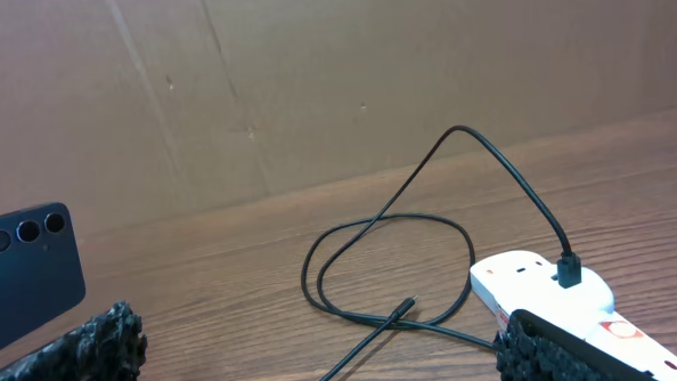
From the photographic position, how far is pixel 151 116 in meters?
0.605

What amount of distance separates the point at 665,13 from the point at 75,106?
90.3 centimetres

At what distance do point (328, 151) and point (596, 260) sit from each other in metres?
0.398

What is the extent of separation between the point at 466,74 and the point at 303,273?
385 millimetres

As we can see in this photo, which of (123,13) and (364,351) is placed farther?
(123,13)

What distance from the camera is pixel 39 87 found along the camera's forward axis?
58.9cm

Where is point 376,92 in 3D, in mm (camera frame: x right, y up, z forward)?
(59, 152, 580)

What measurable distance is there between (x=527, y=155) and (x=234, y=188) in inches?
18.81

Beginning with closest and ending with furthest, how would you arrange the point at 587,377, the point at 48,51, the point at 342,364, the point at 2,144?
the point at 587,377, the point at 342,364, the point at 48,51, the point at 2,144

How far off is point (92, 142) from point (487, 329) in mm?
666

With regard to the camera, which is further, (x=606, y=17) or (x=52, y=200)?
(x=52, y=200)

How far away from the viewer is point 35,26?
1.812 ft

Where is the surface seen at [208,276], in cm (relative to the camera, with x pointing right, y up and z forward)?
(-16.8, -11.1, 47.1)

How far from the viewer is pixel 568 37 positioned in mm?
541

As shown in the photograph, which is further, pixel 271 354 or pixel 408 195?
pixel 408 195

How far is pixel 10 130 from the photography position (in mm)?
621

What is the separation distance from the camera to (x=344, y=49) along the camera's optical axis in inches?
21.85

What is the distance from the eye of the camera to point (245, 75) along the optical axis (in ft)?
1.885

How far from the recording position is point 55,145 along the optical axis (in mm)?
631

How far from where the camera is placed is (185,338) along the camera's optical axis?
1.235ft

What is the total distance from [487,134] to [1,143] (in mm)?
837

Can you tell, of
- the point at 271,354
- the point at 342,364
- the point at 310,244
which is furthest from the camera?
the point at 310,244

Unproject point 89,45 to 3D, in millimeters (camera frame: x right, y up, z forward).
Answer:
(-389, 227, 561)
